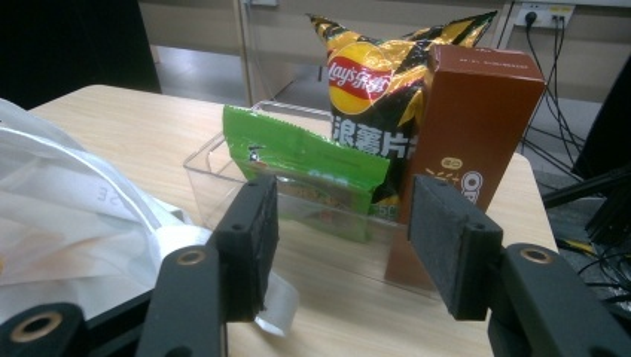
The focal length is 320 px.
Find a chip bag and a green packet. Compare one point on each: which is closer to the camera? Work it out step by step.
Chip bag: at (377, 67), depth: about 24.6 cm
Green packet: at (332, 174), depth: about 21.5 cm
Compare the depths: 21.5 < 24.6
Closer: green packet
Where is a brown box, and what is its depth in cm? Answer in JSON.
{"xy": [485, 87], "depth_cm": 16.6}
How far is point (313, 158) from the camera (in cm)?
21.3
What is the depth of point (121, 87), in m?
1.42
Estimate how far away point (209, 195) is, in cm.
31.0
